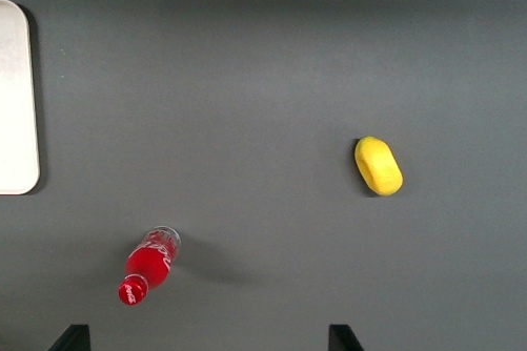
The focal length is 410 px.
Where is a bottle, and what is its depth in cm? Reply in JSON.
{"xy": [148, 262], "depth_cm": 47.5}
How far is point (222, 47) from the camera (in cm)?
55.9
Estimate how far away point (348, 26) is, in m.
0.553
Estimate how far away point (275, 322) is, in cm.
62.7
